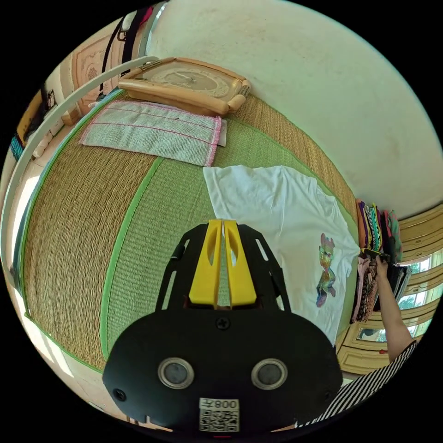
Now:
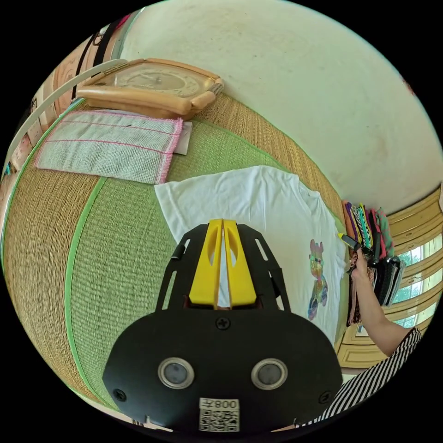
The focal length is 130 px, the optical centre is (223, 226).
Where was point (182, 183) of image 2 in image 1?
[224, 170]
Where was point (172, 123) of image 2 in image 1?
[213, 120]
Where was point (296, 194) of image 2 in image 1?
[310, 186]
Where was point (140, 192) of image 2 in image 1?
[192, 171]
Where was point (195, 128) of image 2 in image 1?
[229, 124]
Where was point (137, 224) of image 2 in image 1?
[190, 194]
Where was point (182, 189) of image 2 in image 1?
[223, 174]
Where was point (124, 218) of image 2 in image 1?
[180, 189]
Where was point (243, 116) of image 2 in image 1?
[267, 116]
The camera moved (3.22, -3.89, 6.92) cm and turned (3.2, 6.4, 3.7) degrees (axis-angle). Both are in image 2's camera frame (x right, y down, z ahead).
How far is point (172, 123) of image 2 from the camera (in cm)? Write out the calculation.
Match in image 1: (213, 120)
Lens distortion: too large to triangulate
Estimated depth ≈ 20.5 cm
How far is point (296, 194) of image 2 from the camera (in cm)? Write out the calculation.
Match in image 1: (310, 186)
Lens distortion: too large to triangulate
Estimated depth ≈ 37.6 cm
